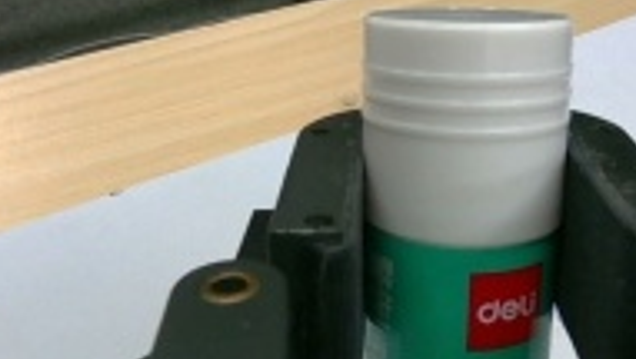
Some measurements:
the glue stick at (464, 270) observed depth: 3.2 inches
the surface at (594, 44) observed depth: 13.9 inches
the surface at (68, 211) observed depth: 9.9 inches
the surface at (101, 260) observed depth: 9.4 inches
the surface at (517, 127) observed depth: 2.9 inches
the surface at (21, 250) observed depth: 9.4 inches
